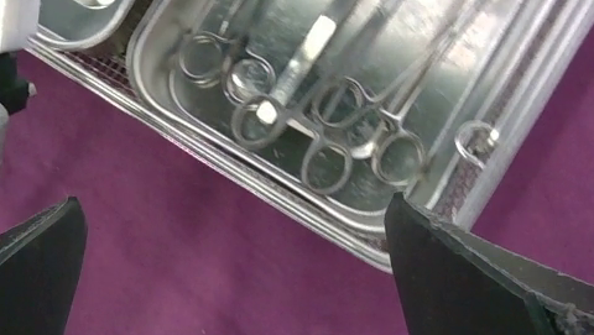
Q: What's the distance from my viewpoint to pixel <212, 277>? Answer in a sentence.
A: In camera coordinates, pixel <212, 277> has a depth of 11.2in.
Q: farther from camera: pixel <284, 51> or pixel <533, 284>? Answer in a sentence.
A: Of pixel <284, 51> and pixel <533, 284>, the one farther from the camera is pixel <284, 51>.
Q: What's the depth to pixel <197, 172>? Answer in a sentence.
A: In camera coordinates, pixel <197, 172> has a depth of 11.4in.
